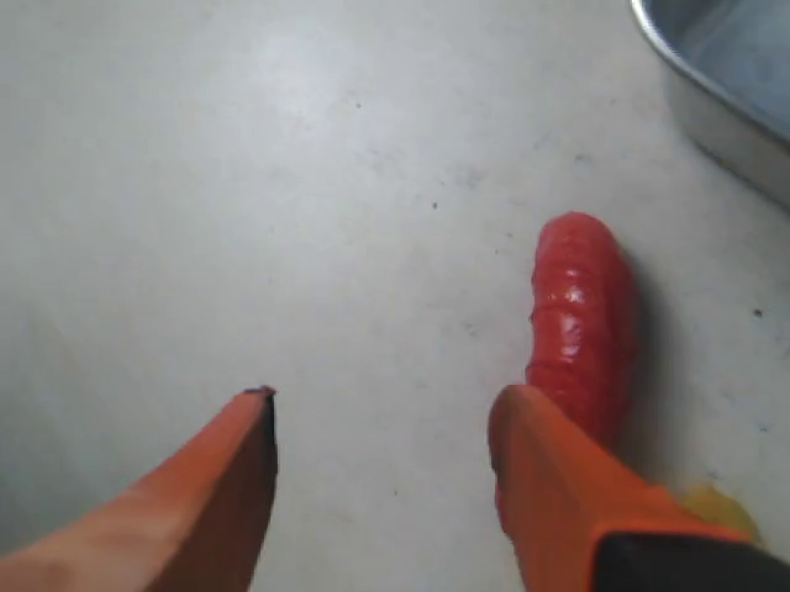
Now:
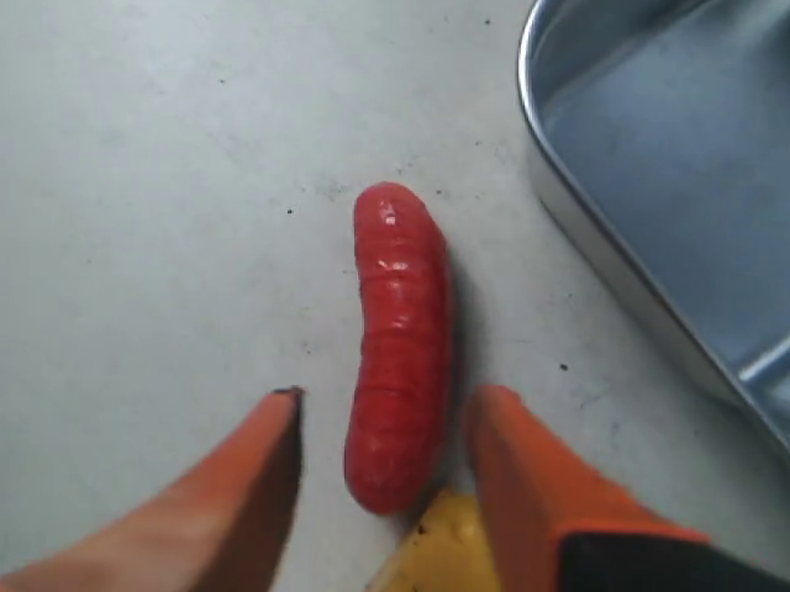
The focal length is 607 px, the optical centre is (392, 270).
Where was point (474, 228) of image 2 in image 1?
[625, 186]
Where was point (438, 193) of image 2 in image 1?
[579, 158]
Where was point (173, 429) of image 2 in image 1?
[357, 426]
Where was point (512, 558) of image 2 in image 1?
on the gripper
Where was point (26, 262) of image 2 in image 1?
[216, 293]
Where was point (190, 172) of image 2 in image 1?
[340, 189]
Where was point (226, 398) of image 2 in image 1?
[401, 391]
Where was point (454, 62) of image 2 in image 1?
[575, 31]
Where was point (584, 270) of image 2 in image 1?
[761, 205]
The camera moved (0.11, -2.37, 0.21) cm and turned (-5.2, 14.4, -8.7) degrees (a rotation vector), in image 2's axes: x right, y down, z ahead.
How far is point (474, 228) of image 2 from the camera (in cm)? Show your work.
In image 1: (625, 186)
Lens distortion: small
With the camera's turn undone = (625, 186) rotated by (5.2, -14.4, 8.7) degrees = (478, 160)
Disparity in y = 160 - 228 = -68 px
Pixels from centre = 160 - 270 = -110 px
Depth = (focal length * move down - pixels from centre * move ahead) / disparity = (607 * (-2.37) - (-110) * 0.21) / (-68) = (-1438.59 - (-23.1)) / (-68) = -1415.49 / (-68) = 20.8 cm
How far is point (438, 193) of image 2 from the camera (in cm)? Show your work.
In image 1: (579, 158)
Lens distortion: small
With the camera's turn undone = (579, 158) rotated by (5.2, -14.4, 8.7) degrees = (442, 124)
Disparity in y = 124 - 193 = -69 px
Pixels from centre = 124 - 270 = -146 px
Depth = (focal length * move down - pixels from centre * move ahead) / disparity = (607 * (-2.37) - (-146) * 0.21) / (-69) = (-1438.59 - (-30.66)) / (-69) = -1407.93 / (-69) = 20.4 cm
